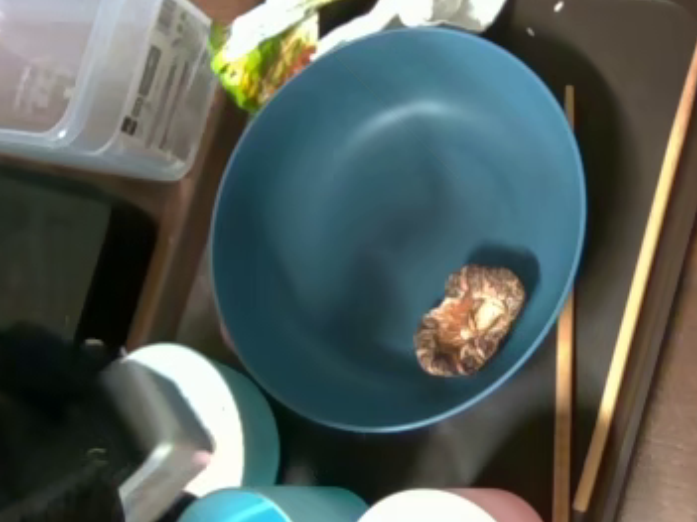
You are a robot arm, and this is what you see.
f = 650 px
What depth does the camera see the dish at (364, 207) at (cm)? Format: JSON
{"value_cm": 37.8}
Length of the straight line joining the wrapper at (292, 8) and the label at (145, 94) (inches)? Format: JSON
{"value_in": 4.0}
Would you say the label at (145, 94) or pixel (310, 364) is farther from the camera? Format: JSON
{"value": "label at (145, 94)"}
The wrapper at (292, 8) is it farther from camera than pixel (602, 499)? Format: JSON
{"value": true}
